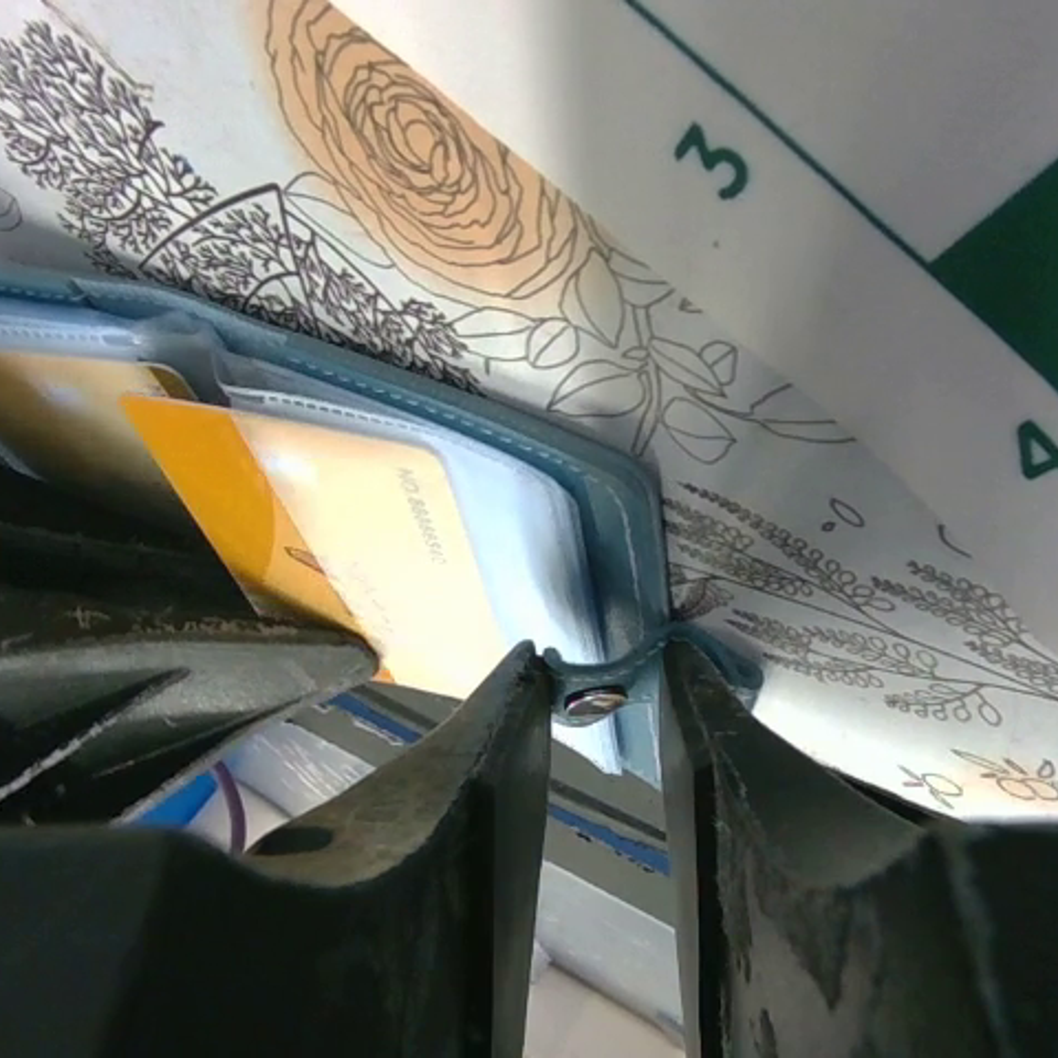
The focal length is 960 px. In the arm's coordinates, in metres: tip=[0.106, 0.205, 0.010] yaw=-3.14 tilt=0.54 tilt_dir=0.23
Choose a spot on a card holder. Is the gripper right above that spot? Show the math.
Card holder: pixel (611, 688)
Spot straight below the gripper: (605, 657)
Error right in the image ~ 0.002 m
Error up in the image ~ -0.006 m
Image right, in the arm's axes = (cos(yaw), sin(yaw)) = (cos(-3.14), sin(-3.14)) = (-1.000, -0.002)
Image up, in the arm's axes = (-sin(yaw), cos(yaw)) = (0.002, -1.000)
Move = error right * image right + error up * image up = 0.002 * (-1.000, -0.002) + (-0.006) * (0.002, -1.000) = (-0.002, 0.006) m
New position = tip + move = (0.106, 0.205) + (-0.002, 0.006) = (0.104, 0.211) m
Length of the move = sqrt((-0.002)**2 + 0.006**2) = 0.006 m
Lined up (within 0.02 m)? 0.006 < 0.02, so yes
